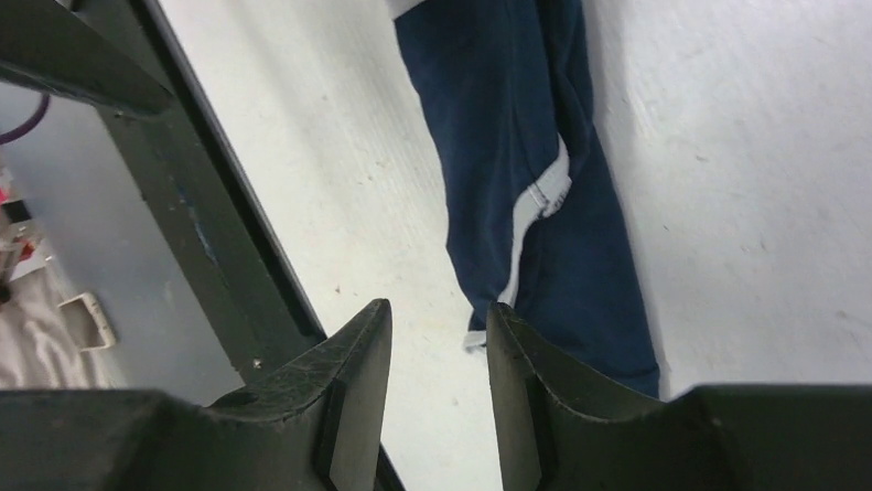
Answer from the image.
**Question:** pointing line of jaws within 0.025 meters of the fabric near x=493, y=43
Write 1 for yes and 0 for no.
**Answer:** 0

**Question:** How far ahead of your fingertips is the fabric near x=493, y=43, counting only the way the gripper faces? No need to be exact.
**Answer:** 0.10 meters

